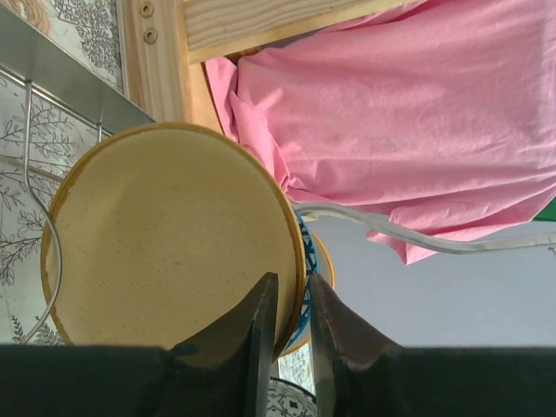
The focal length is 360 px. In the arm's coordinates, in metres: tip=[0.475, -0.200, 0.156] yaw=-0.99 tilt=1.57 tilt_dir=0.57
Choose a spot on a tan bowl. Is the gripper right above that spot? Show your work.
Tan bowl: pixel (172, 221)
Where the gripper would land: (224, 281)
Error right in the image: about -0.018 m
Error up in the image: about 0.022 m
Image right, in the arm's axes = (cos(yaw), sin(yaw)) = (cos(-0.99), sin(-0.99)) = (0.549, -0.836)
Image up, in the arm's axes = (-sin(yaw), cos(yaw)) = (0.836, 0.549)
Move = error right * image right + error up * image up = -0.018 * (0.549, -0.836) + 0.022 * (0.836, 0.549) = (0.009, 0.027) m
Goal = tip + move = (0.475, -0.200) + (0.009, 0.027) = (0.484, -0.173) m
Distance to move = sqrt(0.009^2 + 0.027^2) = 0.028 m
Lined up (within 0.02 m)? 0.028 >= 0.02, so no
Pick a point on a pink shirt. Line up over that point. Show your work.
Pink shirt: pixel (439, 115)
Where the gripper would land: (224, 281)
Error right in the image: about 0.195 m
Error up in the image: about 0.343 m
Image right, in the arm's axes = (cos(yaw), sin(yaw)) = (cos(-0.99), sin(-0.99)) = (0.549, -0.836)
Image up, in the arm's axes = (-sin(yaw), cos(yaw)) = (0.836, 0.549)
Move = error right * image right + error up * image up = 0.195 * (0.549, -0.836) + 0.343 * (0.836, 0.549) = (0.394, 0.025) m
Goal = tip + move = (0.475, -0.200) + (0.394, 0.025) = (0.869, -0.175) m
Distance to move = sqrt(0.394^2 + 0.025^2) = 0.395 m
Lined up already (within 0.02 m)? 0.395 >= 0.02, so no
